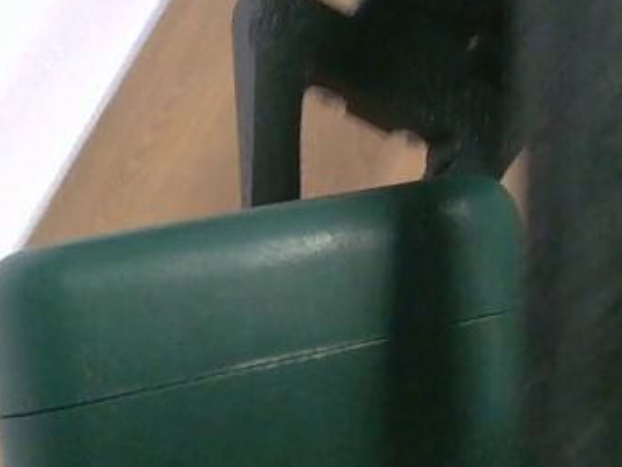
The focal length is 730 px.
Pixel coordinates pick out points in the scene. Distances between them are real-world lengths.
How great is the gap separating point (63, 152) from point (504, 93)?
0.46m

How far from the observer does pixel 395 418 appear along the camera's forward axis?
7.2 cm

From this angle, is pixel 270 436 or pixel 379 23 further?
pixel 379 23

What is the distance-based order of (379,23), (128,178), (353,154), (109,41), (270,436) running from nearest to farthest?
(270,436)
(379,23)
(353,154)
(128,178)
(109,41)

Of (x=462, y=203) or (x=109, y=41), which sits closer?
(x=462, y=203)

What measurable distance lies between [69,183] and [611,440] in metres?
0.52

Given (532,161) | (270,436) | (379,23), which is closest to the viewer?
(532,161)

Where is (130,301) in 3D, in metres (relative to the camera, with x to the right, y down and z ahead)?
(-0.017, 0.006, 0.068)

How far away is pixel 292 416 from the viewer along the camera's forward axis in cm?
7.0

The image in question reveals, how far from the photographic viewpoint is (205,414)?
6.9 cm

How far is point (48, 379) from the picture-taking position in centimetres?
6.7

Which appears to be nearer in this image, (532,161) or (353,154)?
(532,161)

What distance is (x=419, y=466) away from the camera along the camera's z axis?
0.07 meters

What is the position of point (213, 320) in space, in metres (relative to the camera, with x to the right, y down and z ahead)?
(-0.009, 0.008, 0.069)

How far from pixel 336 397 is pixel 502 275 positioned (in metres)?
0.02

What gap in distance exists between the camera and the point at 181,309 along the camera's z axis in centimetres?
6.9

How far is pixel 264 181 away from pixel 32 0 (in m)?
0.45

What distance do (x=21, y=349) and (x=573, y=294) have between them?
0.162 feet

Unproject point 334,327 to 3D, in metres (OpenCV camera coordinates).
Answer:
(0.002, 0.009, 0.071)

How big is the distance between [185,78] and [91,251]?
1.592ft

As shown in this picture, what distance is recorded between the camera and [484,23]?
0.480ft

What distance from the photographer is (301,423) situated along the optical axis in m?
0.07

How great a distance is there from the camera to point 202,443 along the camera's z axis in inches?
2.70
